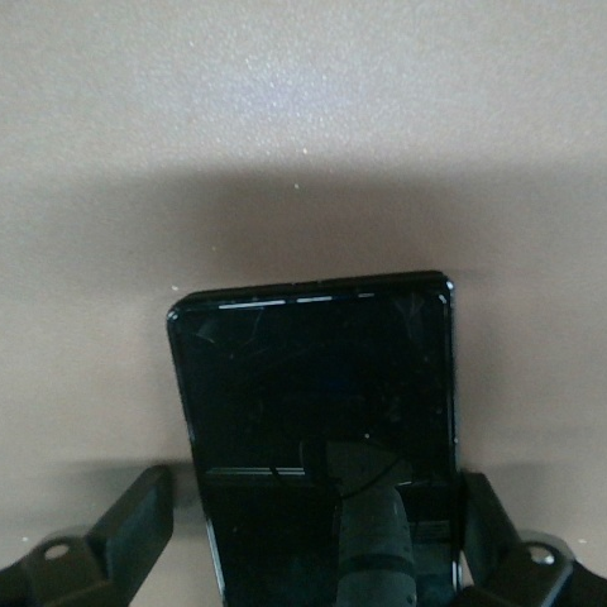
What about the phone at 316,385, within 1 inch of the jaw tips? No
